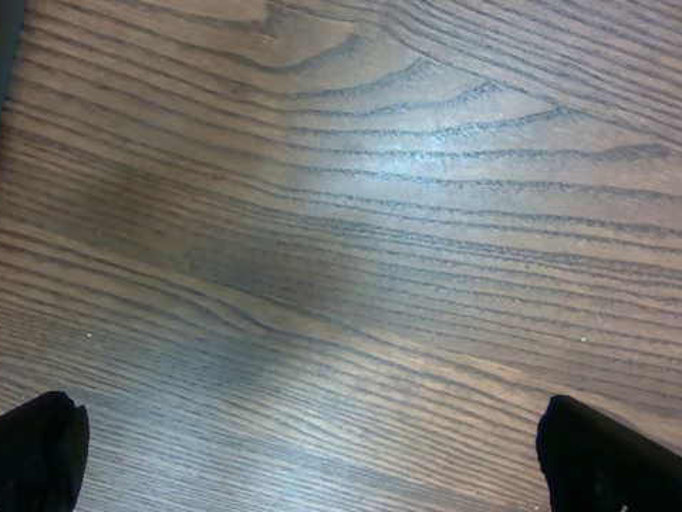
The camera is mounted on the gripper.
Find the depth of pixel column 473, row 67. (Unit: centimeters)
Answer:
The camera is 20.2cm from pixel column 473, row 67.
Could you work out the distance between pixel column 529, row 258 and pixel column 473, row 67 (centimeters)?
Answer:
It's about 8.9cm.
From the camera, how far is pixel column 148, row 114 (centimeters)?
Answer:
The depth is 19.1cm.
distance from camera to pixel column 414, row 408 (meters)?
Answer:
Pixel column 414, row 408 sits about 0.232m away.
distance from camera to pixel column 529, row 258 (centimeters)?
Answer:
The depth is 22.2cm.
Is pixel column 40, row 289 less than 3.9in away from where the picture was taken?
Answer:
No
